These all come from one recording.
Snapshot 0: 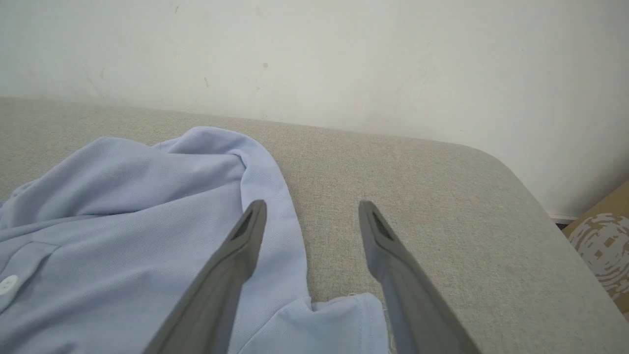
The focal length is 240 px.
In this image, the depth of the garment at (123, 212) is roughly 19.4 centimeters.
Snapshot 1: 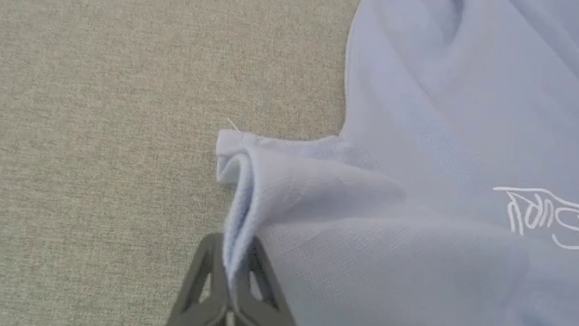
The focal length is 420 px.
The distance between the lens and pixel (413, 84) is 24.7 centimeters.
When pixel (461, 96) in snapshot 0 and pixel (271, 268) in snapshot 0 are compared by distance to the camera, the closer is pixel (271, 268) in snapshot 0.
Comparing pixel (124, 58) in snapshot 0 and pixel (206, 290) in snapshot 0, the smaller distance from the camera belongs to pixel (206, 290) in snapshot 0.
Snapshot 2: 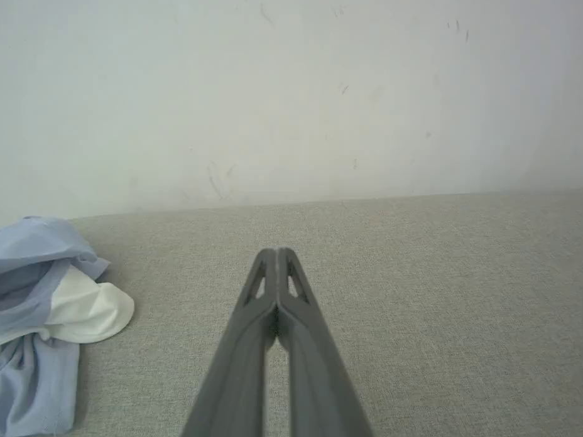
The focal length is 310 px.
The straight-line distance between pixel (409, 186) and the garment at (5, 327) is 59.4 centimeters.
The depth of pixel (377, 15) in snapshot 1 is 29.4 centimeters.
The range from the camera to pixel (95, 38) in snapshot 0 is 44.5 centimeters.
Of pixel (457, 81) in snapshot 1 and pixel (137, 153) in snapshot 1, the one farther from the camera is pixel (457, 81) in snapshot 1.
